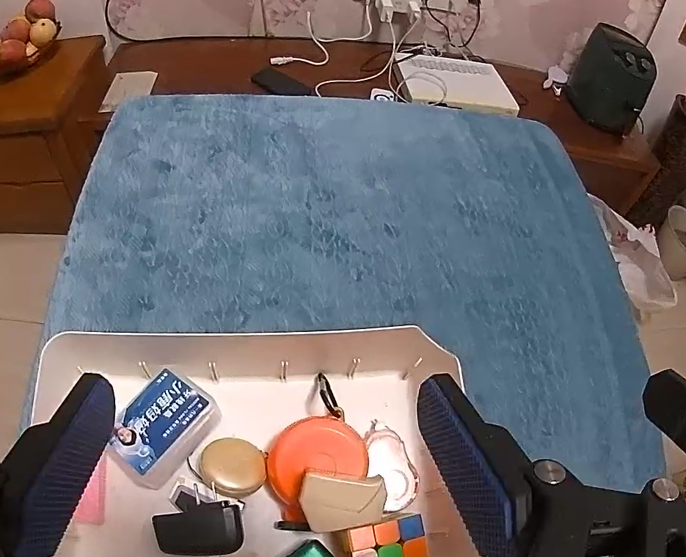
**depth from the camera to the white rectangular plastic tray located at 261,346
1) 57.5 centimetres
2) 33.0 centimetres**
2)

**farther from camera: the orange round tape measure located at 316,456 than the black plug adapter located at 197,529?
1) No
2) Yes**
2)

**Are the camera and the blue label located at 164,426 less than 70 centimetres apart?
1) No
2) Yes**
2)

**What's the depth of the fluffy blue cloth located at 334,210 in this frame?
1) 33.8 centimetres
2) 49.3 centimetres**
2)

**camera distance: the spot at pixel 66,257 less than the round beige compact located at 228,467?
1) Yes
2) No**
2)

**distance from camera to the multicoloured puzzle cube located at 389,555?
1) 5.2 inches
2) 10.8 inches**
2)

